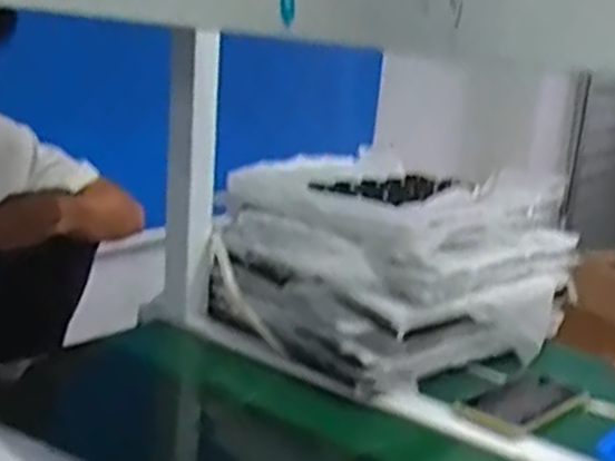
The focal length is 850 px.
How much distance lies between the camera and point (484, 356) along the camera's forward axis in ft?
3.15

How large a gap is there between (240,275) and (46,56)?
370 mm

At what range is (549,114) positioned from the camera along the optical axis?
2.75m

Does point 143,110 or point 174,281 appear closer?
point 174,281

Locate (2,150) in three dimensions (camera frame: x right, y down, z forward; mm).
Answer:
(-393, -103, 1107)

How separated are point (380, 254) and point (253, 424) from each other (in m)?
0.30

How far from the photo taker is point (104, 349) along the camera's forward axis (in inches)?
41.40

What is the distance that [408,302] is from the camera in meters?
0.87

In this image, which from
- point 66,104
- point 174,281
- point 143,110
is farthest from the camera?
point 143,110

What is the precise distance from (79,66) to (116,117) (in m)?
0.19

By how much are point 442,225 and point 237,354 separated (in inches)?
11.99

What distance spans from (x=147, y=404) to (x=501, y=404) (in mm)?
452

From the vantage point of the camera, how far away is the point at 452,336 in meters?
0.90

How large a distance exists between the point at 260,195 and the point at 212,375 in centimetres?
22.8

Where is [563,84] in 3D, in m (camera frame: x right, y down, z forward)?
(0.821, -0.471, 2.731)

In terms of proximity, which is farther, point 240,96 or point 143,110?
point 143,110

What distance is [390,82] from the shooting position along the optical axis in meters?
2.26

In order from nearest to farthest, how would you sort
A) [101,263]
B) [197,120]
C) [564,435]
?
[564,435]
[197,120]
[101,263]

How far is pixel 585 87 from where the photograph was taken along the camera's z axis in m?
2.81

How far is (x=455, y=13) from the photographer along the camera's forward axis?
89.87 inches

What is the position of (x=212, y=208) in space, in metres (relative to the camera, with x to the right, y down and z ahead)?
(-0.112, -0.026, 1.007)

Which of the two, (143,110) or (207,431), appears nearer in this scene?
(207,431)

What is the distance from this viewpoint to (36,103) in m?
1.14
